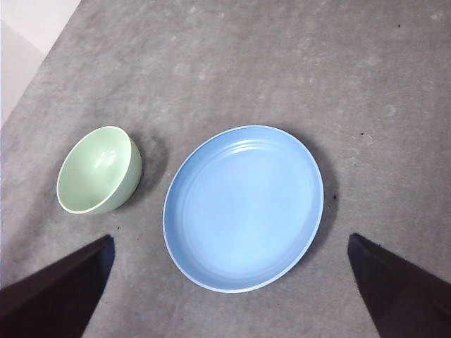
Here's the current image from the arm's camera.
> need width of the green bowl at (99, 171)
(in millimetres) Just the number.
132
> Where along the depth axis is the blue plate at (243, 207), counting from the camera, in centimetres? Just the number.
37.9
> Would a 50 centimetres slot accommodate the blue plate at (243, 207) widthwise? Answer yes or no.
yes
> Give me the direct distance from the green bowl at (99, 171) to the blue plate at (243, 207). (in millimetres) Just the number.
276
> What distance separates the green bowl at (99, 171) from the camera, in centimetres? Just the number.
52.4
